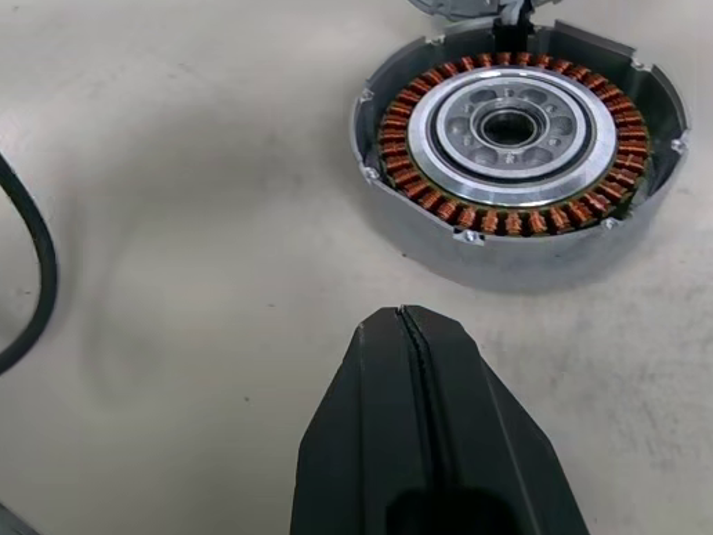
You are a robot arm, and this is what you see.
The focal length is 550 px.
ok so the spot at <317, 242> and the spot at <163, 20>, which one is further away from the camera in this shot
Tell me briefly. -> Looks like the spot at <163, 20>.
Which has the larger depth value, the spot at <93, 380> or the spot at <39, 134>? Tell me briefly. -> The spot at <39, 134>, by depth.
distance the spot at <679, 350> and the spot at <93, 380>
Tell me briefly. -> 163 millimetres or so.
Find the depth of the spot at <687, 473>. Tell me briefly. -> 128 millimetres or so.
